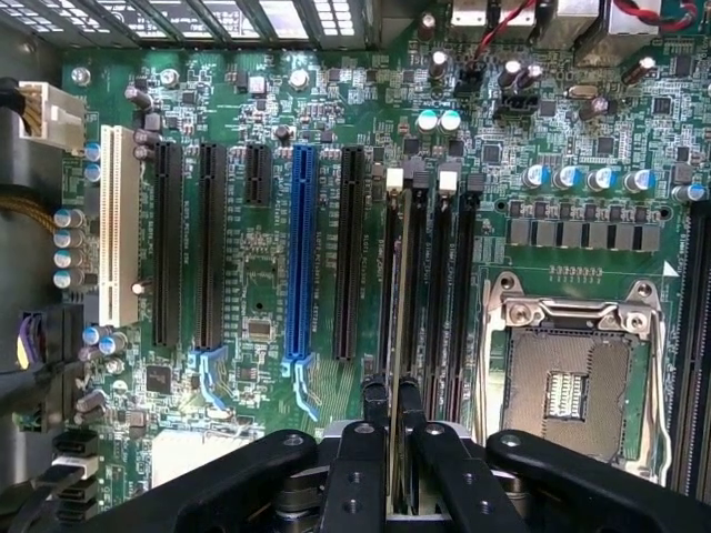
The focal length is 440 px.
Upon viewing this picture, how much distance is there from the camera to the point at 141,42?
0.189m

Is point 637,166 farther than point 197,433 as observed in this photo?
No

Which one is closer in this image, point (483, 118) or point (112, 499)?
point (483, 118)

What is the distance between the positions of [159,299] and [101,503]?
0.359ft

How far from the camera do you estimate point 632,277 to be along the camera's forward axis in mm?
180

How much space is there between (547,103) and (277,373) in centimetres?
16.4

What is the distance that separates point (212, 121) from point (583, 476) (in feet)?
0.610

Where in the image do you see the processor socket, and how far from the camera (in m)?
(573, 383), 0.184 m

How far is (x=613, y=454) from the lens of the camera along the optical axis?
0.604ft

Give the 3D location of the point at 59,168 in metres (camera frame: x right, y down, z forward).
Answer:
(-0.136, -0.048, 0.200)

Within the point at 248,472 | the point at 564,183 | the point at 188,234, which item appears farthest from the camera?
the point at 188,234

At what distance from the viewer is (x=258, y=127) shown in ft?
0.627

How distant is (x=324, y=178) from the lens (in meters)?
0.190

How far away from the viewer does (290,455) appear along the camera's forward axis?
0.096 meters

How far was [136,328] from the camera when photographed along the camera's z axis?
203 mm

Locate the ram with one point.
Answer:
(398, 321)

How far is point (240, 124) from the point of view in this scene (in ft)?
0.629

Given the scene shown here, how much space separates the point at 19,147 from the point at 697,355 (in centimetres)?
29.9

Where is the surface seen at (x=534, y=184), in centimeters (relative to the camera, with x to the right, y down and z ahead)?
(7.3, -3.5, 17.5)
